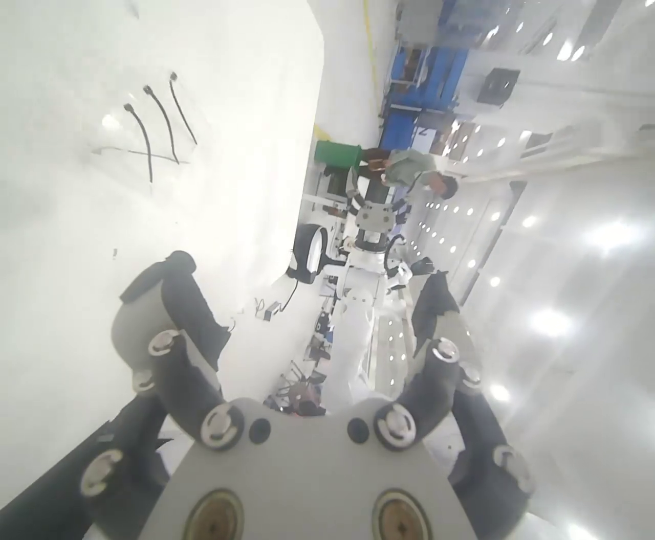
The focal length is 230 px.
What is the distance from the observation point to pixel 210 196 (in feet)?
1.088

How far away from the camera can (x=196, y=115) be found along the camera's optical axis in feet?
0.900

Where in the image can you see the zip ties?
(144, 128)

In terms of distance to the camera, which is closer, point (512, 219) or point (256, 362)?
point (256, 362)

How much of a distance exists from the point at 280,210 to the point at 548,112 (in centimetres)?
584.8

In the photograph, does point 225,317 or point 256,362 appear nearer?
point 225,317

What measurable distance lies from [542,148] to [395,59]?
3.319m

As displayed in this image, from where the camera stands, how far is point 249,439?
0.184 ft

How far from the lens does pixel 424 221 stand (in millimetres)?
6358

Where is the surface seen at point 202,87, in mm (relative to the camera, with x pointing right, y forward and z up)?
(-134, 271, 215)

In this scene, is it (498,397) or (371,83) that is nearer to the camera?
(371,83)

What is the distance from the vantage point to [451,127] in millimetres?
5285

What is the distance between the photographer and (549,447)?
3.255 m

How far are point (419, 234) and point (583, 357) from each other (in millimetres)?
4031

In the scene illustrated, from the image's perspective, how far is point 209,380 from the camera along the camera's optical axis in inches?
2.94

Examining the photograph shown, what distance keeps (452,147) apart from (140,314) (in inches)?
289.64

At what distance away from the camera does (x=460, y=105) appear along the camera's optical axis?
4.469 m

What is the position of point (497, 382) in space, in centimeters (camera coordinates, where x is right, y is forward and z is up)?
(339.7, 425.9, -212.8)
